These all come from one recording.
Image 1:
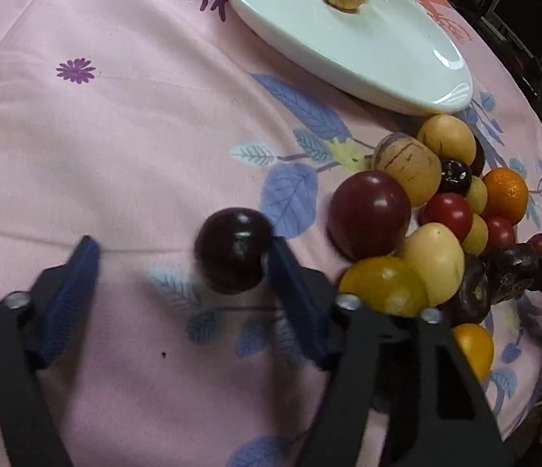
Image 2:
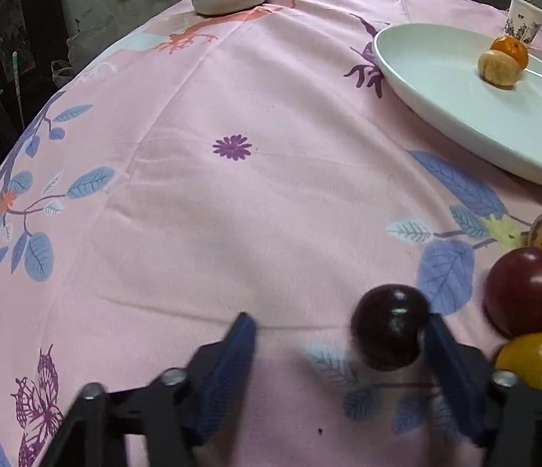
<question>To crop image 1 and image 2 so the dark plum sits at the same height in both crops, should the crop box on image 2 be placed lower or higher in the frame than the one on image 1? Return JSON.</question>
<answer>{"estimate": "lower"}</answer>
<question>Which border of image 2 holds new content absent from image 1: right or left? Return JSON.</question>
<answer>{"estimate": "left"}</answer>
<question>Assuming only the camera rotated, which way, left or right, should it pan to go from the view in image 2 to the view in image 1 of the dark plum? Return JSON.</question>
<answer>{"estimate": "right"}</answer>
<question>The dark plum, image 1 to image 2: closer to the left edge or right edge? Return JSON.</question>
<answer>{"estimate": "right edge"}</answer>
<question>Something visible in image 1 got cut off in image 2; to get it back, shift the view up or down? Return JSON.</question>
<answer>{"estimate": "down"}</answer>
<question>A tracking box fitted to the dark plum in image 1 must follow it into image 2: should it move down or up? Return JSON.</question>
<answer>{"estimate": "down"}</answer>
